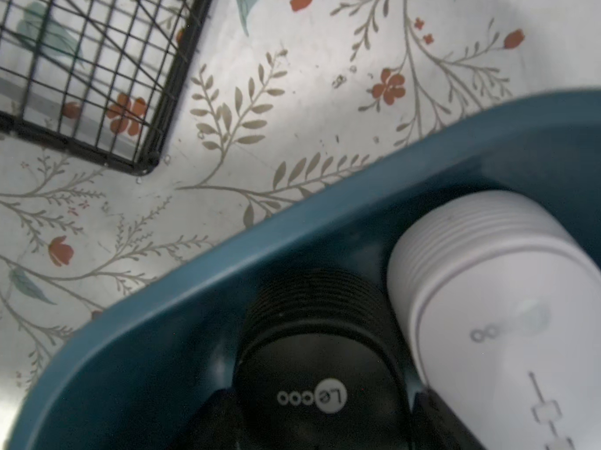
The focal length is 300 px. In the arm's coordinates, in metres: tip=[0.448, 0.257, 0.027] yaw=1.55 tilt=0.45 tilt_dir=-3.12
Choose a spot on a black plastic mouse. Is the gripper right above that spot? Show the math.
Black plastic mouse: pixel (319, 381)
Spot straight below the gripper: (329, 405)
Error right in the image ≈ -0.002 m
Error up in the image ≈ 0.014 m
Image right, in the arm's axes = (cos(yaw), sin(yaw)) = (cos(1.55), sin(1.55)) = (0.021, 1.000)
Image up, in the arm's axes = (-sin(yaw), cos(yaw)) = (-1.000, 0.021)
Move = error right × image right + error up × image up = -0.002 × (0.021, 1.000) + 0.014 × (-1.000, 0.021) = (-0.014, -0.002) m
Goal = tip + move = (0.448, 0.257) + (-0.014, -0.002) = (0.434, 0.255) m
Distance to move = √((-0.014)² + (-0.002)²) = 0.014 m
Lined up (within 0.02 m)? 0.014 < 0.02, so yes
